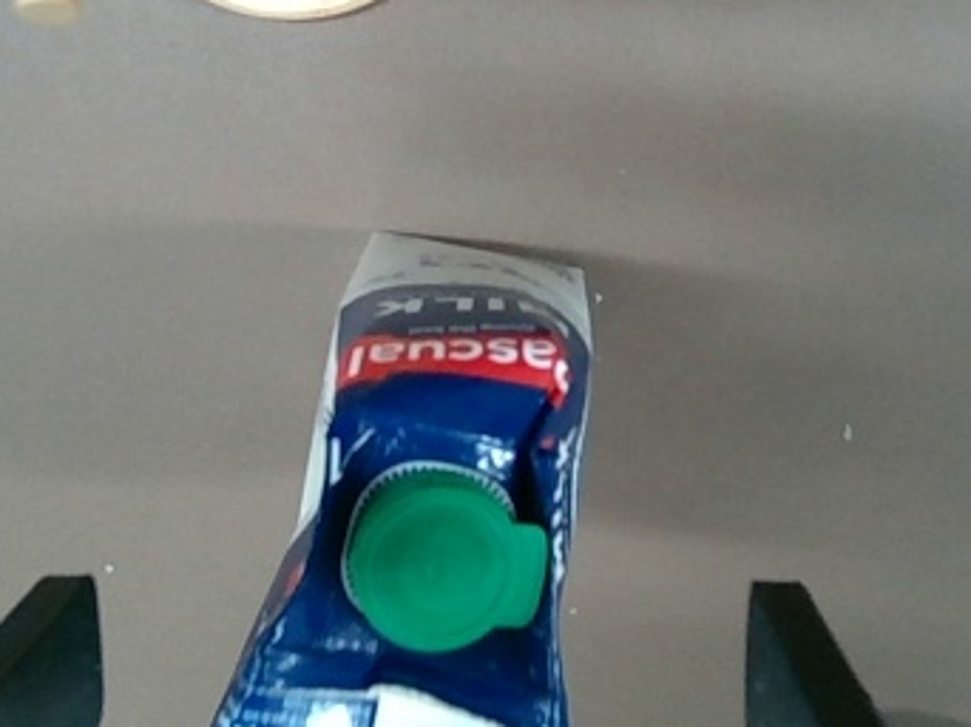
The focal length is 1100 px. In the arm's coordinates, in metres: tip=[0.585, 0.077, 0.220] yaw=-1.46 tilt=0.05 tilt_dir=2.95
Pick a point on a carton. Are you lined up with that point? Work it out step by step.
Carton: at (441, 362)
Where the gripper would land: (435, 561)
Offset right in the image: about 0.000 m
Offset up in the image: about 0.029 m
Image right, in the arm's axes = (cos(yaw), sin(yaw)) = (cos(-1.46), sin(-1.46)) = (0.111, -0.994)
Image up, in the arm's axes = (-sin(yaw), cos(yaw)) = (0.994, 0.111)
Move = offset right * image right + offset up * image up = 0.000 * (0.111, -0.994) + 0.029 * (0.994, 0.111) = (0.029, 0.003) m
Target = tip + move = (0.585, 0.077) + (0.029, 0.003) = (0.614, 0.080) m
Length of the move = sqrt(0.029^2 + 0.003^2) = 0.029 m
Lined up (within 0.02 m)? 0.029 >= 0.02, so no
